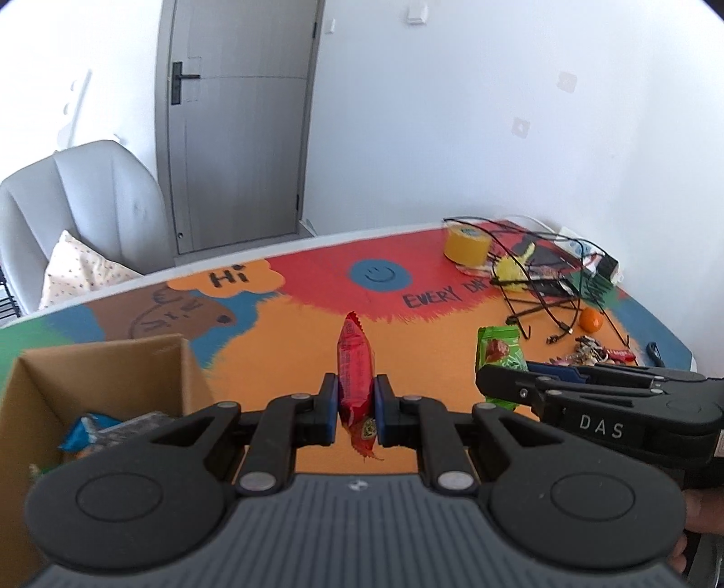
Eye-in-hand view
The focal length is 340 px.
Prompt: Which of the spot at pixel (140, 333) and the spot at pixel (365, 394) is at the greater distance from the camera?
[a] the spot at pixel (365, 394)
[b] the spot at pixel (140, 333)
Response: b

